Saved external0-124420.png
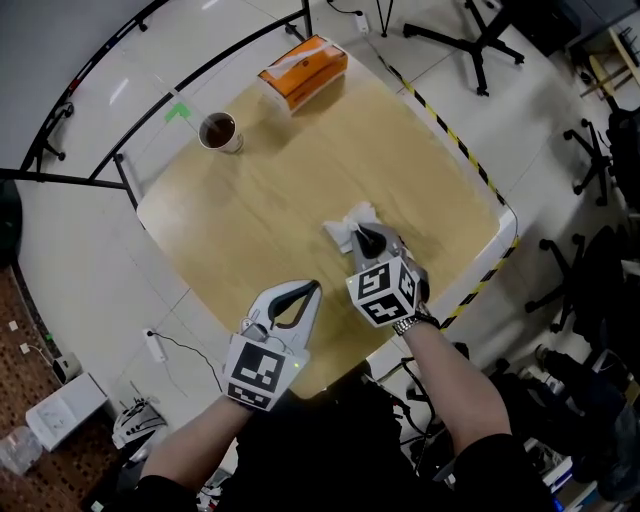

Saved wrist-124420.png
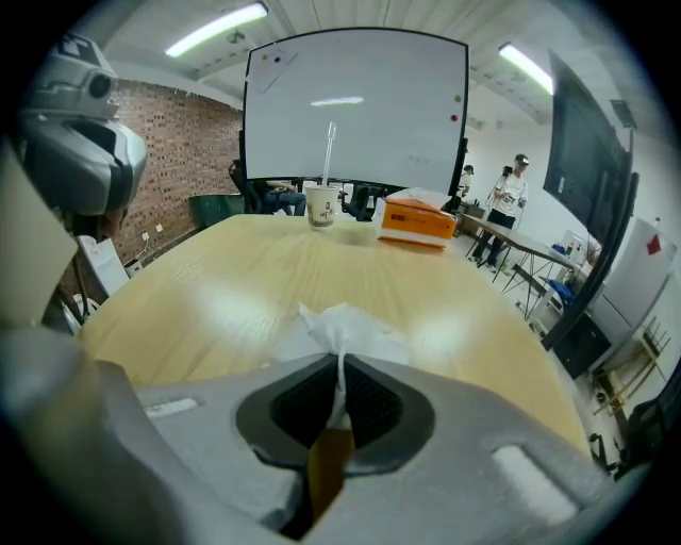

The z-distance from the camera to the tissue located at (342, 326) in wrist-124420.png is 11.2 cm.
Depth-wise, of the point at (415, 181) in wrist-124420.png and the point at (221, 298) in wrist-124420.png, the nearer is the point at (221, 298) in wrist-124420.png.
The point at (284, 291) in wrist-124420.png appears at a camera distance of 17.1 cm.
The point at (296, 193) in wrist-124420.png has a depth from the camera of 208.4 cm.
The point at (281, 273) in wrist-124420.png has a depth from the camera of 19.9 cm.
